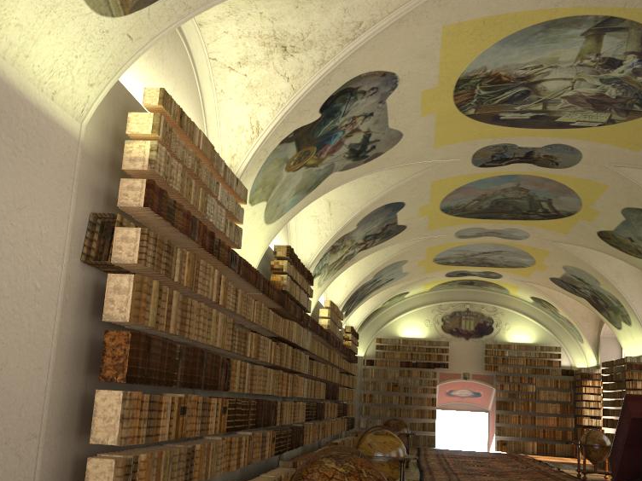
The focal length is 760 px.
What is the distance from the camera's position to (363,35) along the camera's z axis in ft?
34.5

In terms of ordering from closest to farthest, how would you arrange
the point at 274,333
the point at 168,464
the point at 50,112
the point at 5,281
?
the point at 5,281
the point at 50,112
the point at 168,464
the point at 274,333

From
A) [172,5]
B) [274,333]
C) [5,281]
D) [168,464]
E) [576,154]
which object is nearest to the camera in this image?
[5,281]

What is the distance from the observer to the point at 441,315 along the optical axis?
36.1 meters

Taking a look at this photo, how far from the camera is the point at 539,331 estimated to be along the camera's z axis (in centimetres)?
3539

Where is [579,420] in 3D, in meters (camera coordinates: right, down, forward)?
(11.34, 7.93, 33.10)

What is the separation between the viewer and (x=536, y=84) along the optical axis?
44.0ft

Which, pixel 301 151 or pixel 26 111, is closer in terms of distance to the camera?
pixel 26 111

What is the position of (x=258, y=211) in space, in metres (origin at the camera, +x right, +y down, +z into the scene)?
(-1.10, -0.50, 13.36)

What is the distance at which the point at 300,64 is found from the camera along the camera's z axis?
10.9m

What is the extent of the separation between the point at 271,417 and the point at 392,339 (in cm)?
2169

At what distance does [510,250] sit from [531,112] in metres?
13.0

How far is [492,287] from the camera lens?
116ft

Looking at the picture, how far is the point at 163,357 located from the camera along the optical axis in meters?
7.89

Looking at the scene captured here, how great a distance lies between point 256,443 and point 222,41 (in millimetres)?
6630

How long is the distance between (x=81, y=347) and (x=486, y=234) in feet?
63.0

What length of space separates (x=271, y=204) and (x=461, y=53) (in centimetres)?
428

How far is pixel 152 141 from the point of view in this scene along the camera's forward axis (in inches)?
297

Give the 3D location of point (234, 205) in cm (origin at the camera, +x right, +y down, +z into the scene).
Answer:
(-122, -50, 1065)

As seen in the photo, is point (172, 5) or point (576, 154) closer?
point (172, 5)

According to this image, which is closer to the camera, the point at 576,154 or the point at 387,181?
the point at 576,154

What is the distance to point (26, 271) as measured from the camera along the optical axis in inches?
245

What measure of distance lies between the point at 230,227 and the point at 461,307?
26957 millimetres
